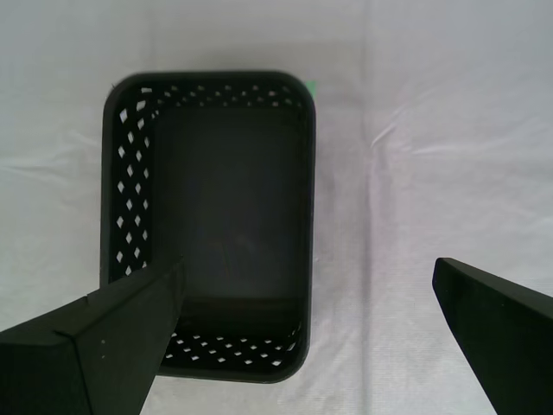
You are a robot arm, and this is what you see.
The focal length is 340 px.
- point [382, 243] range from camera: 0.253 meters.
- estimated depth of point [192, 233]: 0.266 meters.
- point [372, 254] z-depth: 0.254 meters.
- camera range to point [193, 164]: 0.265 meters.
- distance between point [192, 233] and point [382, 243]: 0.147 meters.
